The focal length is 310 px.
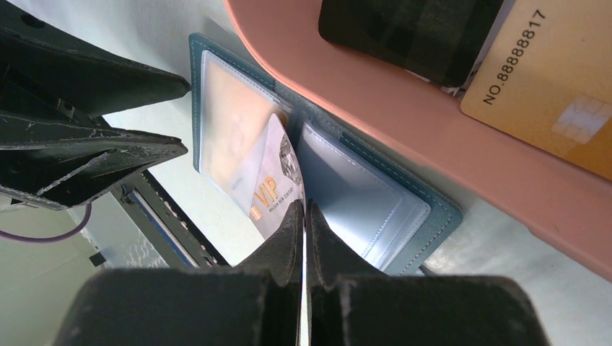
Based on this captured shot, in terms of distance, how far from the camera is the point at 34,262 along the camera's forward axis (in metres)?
1.351

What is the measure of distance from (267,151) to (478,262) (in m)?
0.104

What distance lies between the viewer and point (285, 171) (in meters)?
0.146

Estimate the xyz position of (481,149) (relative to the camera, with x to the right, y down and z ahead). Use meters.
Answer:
(0.045, -0.006, 0.081)

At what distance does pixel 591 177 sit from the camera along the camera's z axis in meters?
0.081

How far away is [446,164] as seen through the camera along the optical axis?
0.236ft

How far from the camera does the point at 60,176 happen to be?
16.9cm

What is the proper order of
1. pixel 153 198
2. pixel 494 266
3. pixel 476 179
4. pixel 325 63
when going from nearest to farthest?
pixel 476 179 → pixel 325 63 → pixel 494 266 → pixel 153 198

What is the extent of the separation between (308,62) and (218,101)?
0.088m

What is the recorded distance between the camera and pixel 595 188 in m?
0.078

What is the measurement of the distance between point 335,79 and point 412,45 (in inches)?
0.98

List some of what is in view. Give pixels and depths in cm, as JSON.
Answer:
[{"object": "vip card", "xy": [270, 191], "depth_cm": 16.1}]

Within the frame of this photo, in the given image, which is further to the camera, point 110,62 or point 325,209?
point 110,62

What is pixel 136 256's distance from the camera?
1.607 ft

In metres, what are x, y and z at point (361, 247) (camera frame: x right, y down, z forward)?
(0.025, 0.035, 0.147)

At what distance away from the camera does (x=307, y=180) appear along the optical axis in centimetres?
14.7

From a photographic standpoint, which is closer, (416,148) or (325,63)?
(416,148)

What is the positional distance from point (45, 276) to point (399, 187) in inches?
73.40
